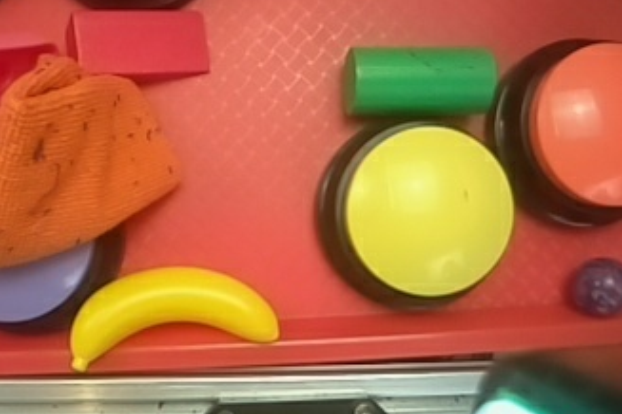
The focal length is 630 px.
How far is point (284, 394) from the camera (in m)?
0.269
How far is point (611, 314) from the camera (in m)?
0.271
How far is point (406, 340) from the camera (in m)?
0.271
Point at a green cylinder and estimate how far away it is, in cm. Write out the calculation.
Position in the image: (425, 80)
Endpoints: (421, 48), (421, 116)
Size in pixels = 116 - 48 = 68 px
Physical size ~ 2.9 cm
Depth = focal length * physical size / size in pixels = 630 * 2.9 / 68 = 26.9 cm
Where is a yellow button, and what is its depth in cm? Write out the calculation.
Position in the image: (428, 206)
Endpoints: (343, 211), (514, 211)
Size in pixels = 514 - 343 = 171 px
Physical size ~ 7.2 cm
Depth = focal length * physical size / size in pixels = 630 * 7.2 / 171 = 26.5 cm
